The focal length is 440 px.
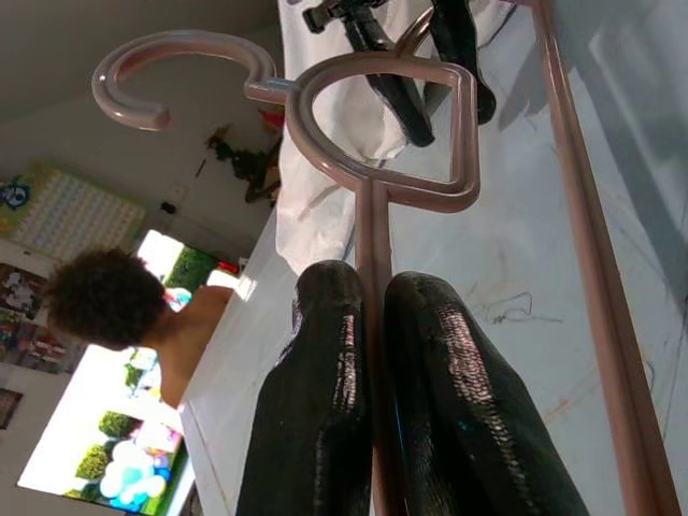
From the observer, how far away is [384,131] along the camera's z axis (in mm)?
349

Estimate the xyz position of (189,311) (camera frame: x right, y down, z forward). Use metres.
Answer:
(-0.331, 0.108, 0.918)

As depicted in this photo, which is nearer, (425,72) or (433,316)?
(433,316)

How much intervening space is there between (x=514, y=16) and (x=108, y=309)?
2.945ft

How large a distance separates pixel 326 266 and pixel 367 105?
10.86 inches

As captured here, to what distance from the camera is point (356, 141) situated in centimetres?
35.7

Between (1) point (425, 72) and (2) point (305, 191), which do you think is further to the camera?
(2) point (305, 191)

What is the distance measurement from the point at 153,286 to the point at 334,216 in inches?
27.09

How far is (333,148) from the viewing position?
12.1cm

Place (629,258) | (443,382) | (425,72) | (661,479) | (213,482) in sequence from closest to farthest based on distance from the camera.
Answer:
(443,382) → (661,479) → (629,258) → (425,72) → (213,482)

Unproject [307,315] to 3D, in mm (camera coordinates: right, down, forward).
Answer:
(-7, 9, 74)

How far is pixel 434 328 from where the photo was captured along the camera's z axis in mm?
70

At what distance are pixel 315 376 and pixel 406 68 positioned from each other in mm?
142

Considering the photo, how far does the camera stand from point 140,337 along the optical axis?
2.991 feet

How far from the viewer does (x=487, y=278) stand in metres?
0.179

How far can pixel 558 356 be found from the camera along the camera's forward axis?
5.14 inches

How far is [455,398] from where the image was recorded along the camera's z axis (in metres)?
0.060

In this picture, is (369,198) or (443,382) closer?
(443,382)

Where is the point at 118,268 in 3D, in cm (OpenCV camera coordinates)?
(-47.8, 1.8, 91.3)

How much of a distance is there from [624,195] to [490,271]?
0.058m

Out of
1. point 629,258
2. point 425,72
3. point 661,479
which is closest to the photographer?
point 661,479

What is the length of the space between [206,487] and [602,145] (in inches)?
16.49

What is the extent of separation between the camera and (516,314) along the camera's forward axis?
15.5cm
